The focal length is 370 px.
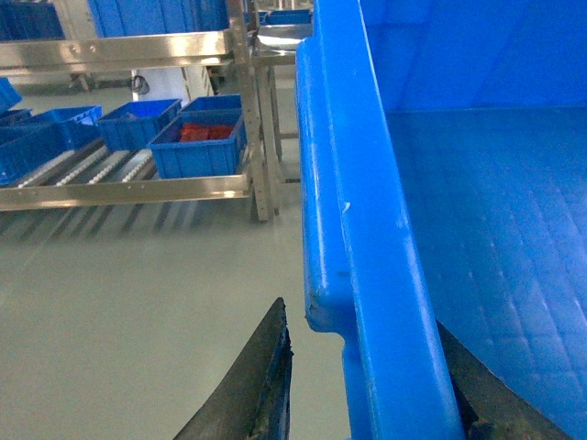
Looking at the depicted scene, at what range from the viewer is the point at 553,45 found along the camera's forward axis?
0.861 ft

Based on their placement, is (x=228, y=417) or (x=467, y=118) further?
(x=467, y=118)

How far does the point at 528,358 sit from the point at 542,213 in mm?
109

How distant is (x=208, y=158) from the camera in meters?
1.44

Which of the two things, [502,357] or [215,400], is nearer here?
[215,400]

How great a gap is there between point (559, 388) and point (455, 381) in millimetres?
190

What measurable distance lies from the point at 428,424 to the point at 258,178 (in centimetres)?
157.6

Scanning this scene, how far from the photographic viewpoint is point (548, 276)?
0.801 feet

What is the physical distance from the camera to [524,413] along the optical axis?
2.46 inches

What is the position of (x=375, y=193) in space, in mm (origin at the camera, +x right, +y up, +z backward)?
(16, 8, -81)

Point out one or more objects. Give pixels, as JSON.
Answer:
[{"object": "shelf", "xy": [128, 188]}]

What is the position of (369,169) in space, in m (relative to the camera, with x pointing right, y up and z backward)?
(0.015, 0.013, -0.085)

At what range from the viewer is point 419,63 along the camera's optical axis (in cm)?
26.1

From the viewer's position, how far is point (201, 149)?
4.646 feet

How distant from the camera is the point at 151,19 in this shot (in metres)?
1.13

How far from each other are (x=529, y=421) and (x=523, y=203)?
0.25 metres

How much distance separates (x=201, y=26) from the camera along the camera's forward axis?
3.974 feet

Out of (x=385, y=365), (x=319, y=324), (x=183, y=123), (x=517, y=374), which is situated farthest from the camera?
(x=183, y=123)
